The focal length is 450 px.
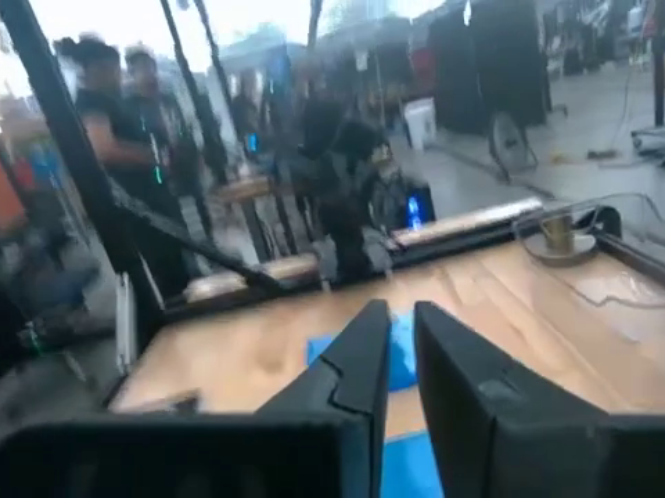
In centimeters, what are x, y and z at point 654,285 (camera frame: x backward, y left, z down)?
(-52.1, -39.8, 4.5)

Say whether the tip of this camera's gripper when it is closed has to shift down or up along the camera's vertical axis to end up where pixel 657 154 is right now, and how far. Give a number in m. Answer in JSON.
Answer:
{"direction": "up", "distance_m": 0.868}

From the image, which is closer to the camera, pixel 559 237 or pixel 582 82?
pixel 559 237

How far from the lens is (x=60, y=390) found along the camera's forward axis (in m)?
2.546

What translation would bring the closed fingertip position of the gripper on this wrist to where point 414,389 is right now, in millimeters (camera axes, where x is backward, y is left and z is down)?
(-363, -70, 132)

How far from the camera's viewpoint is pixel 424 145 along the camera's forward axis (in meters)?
4.873

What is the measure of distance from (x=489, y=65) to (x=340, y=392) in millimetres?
5205

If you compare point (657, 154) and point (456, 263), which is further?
point (657, 154)

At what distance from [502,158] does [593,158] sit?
0.861 m

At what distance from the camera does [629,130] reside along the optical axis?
4.302m

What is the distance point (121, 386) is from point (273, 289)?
0.269 m

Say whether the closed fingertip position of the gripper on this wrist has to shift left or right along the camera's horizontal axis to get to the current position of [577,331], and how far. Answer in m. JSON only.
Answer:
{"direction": "right", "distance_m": 0.257}

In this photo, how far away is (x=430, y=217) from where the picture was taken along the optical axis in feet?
9.785

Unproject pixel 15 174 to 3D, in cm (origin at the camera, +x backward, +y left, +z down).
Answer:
(-301.4, 204.7, -48.1)

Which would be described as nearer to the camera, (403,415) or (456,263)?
(403,415)

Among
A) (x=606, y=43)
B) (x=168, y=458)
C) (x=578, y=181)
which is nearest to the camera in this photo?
(x=168, y=458)

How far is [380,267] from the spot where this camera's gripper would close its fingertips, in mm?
660

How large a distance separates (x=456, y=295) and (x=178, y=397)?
1.305 ft

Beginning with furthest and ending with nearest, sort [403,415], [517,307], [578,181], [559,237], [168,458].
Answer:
1. [578,181]
2. [559,237]
3. [517,307]
4. [403,415]
5. [168,458]

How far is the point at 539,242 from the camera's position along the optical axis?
2.239 ft

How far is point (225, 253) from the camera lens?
76.7cm

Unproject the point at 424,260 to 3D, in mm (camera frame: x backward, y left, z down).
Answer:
(-773, -162, 20)

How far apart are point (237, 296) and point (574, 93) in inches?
197.80

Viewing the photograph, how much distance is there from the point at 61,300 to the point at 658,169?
4342 millimetres

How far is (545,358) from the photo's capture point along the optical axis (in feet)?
1.499

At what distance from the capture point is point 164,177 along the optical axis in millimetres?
2163

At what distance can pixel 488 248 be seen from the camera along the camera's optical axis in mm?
761
